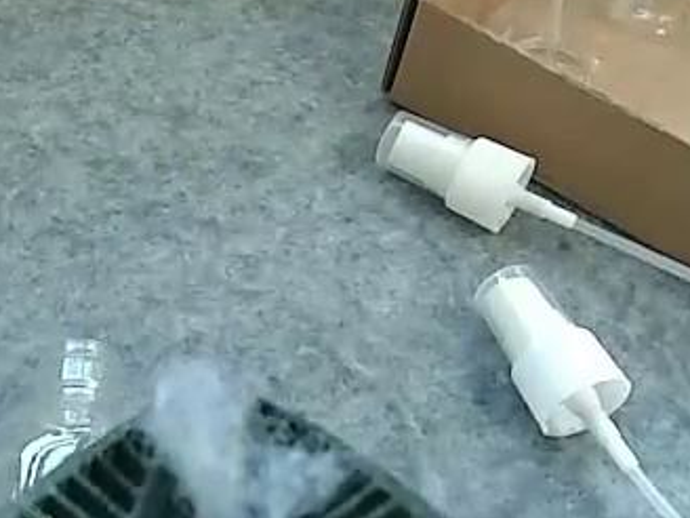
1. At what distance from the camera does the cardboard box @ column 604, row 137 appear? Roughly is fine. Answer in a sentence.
The cardboard box @ column 604, row 137 has a depth from the camera of 26 centimetres.
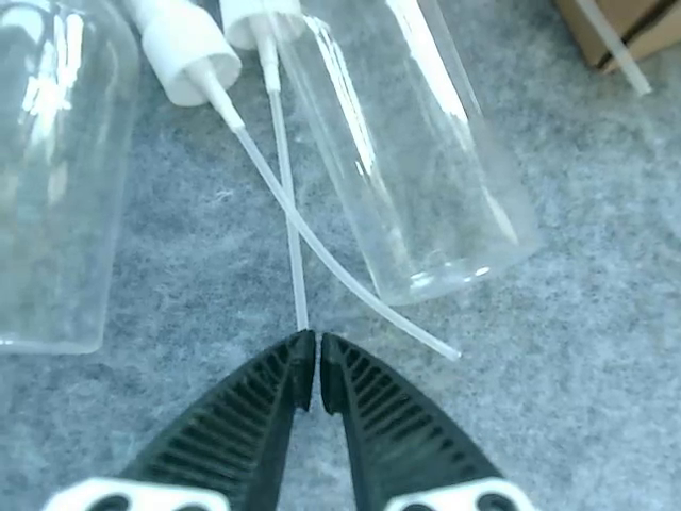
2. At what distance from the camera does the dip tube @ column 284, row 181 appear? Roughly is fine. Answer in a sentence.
The dip tube @ column 284, row 181 has a depth from the camera of 14 centimetres.
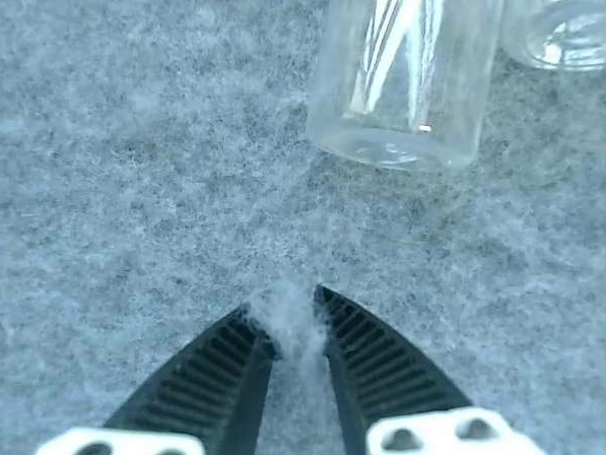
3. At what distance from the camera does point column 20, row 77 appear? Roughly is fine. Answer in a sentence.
Point column 20, row 77 has a depth from the camera of 14 centimetres.
